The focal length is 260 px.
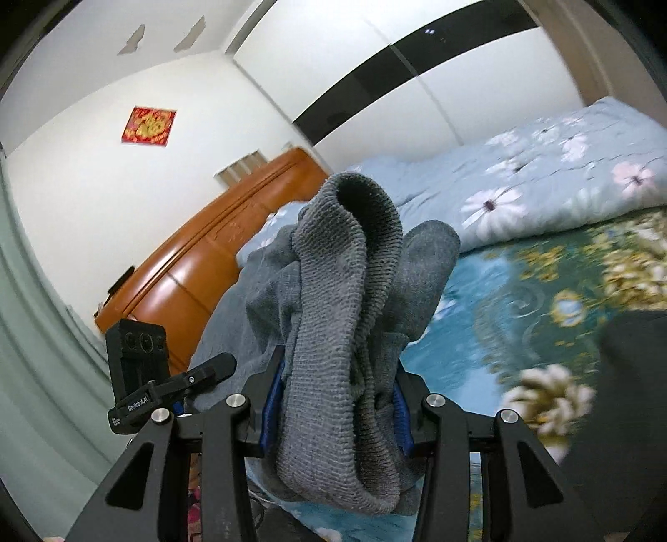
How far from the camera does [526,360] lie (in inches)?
12.44

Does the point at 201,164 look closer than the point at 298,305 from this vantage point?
No

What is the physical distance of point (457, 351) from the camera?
1.435 feet

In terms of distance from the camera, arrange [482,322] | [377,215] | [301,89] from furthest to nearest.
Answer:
[301,89] → [482,322] → [377,215]

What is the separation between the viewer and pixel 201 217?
116.8cm

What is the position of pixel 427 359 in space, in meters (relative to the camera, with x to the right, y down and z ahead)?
(0.193, 0.146, 0.478)

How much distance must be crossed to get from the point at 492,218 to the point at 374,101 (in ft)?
4.802

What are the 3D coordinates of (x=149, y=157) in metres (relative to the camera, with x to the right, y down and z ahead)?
(-1.077, -0.759, 1.072)

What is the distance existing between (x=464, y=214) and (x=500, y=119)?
125.9cm

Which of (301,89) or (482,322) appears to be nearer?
(482,322)

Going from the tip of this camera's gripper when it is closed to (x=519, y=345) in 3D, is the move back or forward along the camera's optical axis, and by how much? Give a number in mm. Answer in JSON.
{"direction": "forward", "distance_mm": 216}

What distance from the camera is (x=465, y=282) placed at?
0.556 m

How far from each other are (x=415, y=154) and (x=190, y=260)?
1622 mm

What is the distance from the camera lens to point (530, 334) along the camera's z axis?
0.342 metres

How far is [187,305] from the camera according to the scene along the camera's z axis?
1.014 meters

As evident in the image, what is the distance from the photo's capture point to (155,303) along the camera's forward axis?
92.7 cm

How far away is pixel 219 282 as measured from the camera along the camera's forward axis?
1.124 metres

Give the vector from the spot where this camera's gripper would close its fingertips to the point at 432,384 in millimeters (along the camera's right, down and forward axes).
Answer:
(183, 144, 293)

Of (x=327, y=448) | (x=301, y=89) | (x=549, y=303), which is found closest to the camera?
(x=327, y=448)

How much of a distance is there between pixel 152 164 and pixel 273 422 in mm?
1624

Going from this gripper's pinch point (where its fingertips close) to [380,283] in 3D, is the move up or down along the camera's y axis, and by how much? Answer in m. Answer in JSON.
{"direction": "up", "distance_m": 0.038}

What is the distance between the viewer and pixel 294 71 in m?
1.463

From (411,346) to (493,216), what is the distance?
1.277ft

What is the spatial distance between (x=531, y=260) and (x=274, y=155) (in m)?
1.802

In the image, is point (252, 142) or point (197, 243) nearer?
point (197, 243)

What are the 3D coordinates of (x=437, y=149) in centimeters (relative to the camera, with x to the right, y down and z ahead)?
(75.0, -97.8, 151.3)

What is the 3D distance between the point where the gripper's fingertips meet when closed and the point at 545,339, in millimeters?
403
